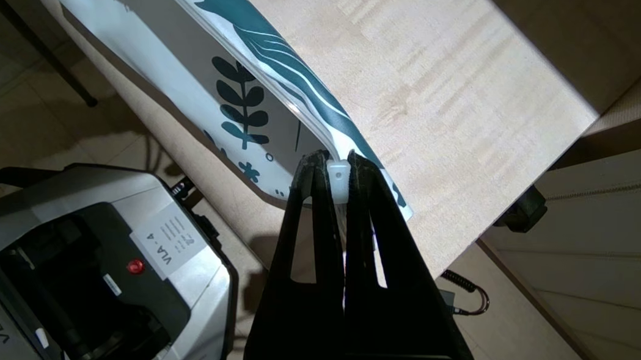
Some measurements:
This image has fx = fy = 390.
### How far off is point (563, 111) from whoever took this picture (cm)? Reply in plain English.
The range from the camera to point (563, 111) is 24.7 centimetres.

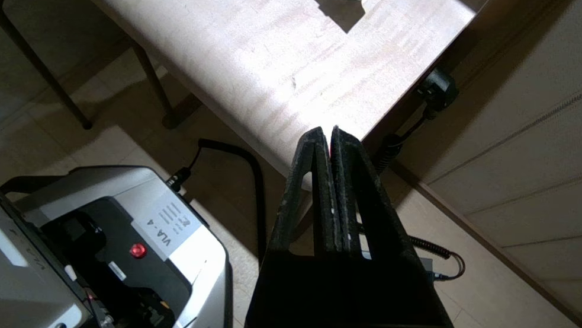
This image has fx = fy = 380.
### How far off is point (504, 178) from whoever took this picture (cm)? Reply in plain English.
The range from the camera to point (504, 178) is 80.0 centimetres.

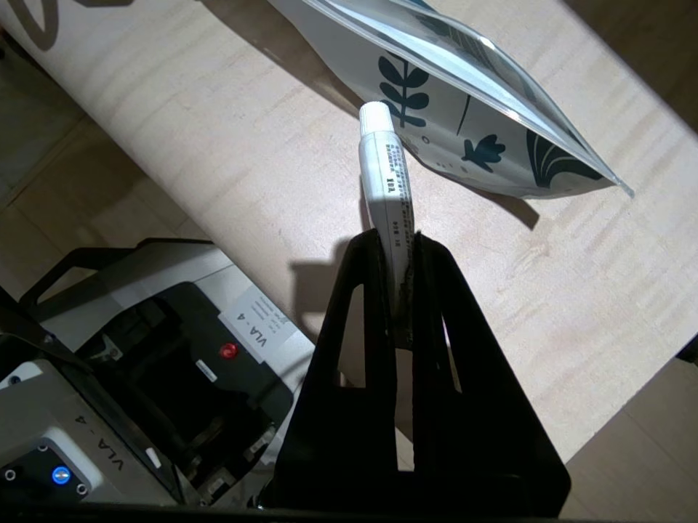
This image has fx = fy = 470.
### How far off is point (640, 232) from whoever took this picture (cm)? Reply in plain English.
The range from the camera to point (640, 232) is 22.9 centimetres.

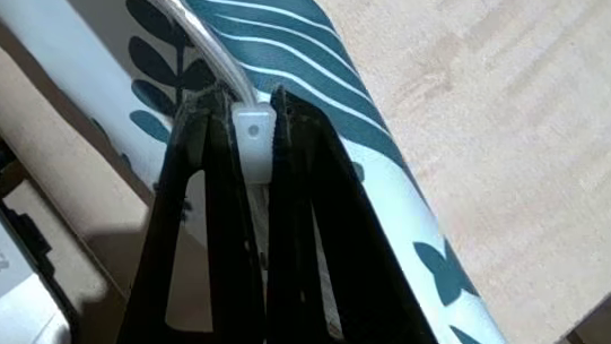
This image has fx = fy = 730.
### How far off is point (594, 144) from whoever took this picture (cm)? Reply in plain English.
The range from the camera to point (594, 144) is 24.9 centimetres.

